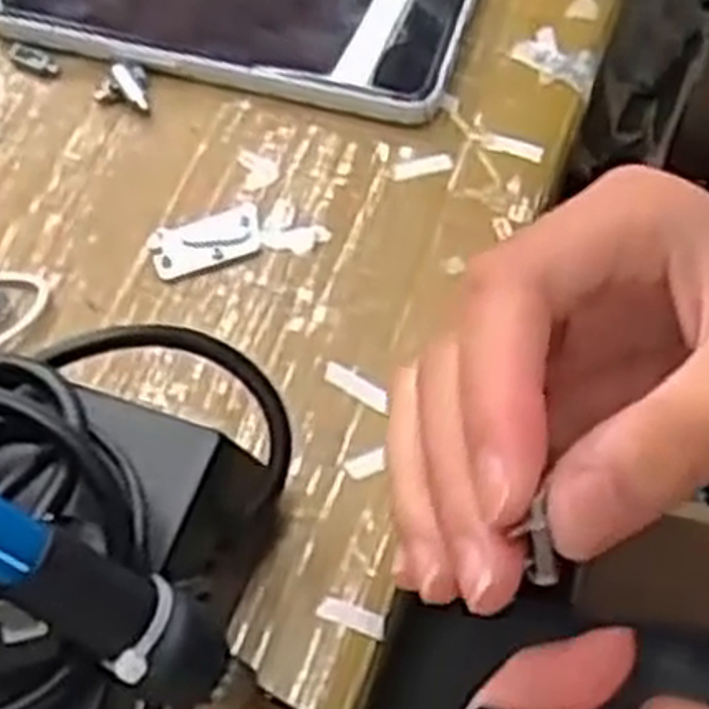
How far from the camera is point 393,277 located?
0.384m

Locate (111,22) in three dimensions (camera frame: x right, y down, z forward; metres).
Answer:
(-0.084, -0.114, 0.421)

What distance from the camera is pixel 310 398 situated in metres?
0.365

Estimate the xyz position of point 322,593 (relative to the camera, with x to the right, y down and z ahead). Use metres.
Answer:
(-0.009, 0.066, 0.341)

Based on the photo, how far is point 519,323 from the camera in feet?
0.659

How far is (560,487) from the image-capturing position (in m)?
0.195

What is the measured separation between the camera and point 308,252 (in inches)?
15.24

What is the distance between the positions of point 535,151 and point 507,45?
4.6 centimetres

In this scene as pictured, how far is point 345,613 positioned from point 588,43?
221mm

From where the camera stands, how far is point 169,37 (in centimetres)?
41.9

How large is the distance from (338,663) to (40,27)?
241mm

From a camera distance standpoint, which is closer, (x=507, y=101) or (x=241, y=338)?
(x=241, y=338)

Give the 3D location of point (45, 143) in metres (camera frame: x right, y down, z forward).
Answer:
(-0.104, -0.071, 0.414)

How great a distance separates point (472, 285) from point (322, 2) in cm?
24.4

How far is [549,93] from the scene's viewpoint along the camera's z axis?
41.8 cm

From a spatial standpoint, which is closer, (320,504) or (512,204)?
(320,504)

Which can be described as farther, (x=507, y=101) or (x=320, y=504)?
(x=507, y=101)

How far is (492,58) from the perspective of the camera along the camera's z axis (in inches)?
16.64

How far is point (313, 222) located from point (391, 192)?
2.8cm

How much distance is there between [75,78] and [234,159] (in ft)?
0.224

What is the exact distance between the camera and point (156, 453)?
0.303m
